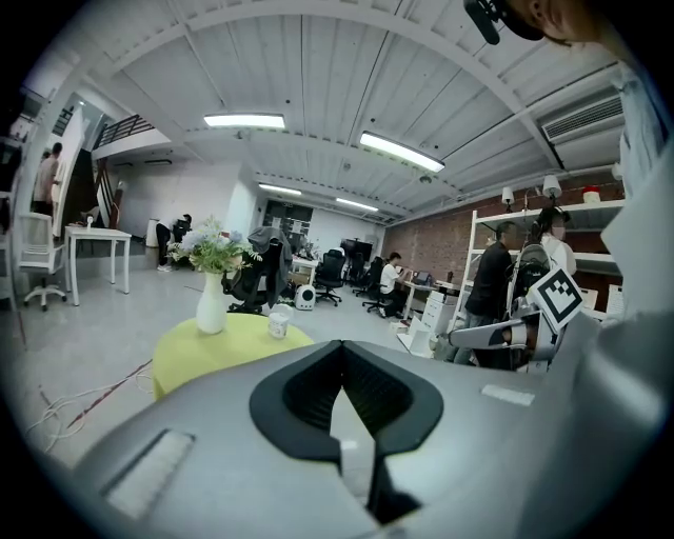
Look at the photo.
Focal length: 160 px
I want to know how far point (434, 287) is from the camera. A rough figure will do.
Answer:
2.8 metres
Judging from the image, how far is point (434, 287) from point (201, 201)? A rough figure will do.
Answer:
5.6 metres
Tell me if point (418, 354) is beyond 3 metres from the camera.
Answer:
no
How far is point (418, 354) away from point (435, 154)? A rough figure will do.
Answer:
2.9 metres
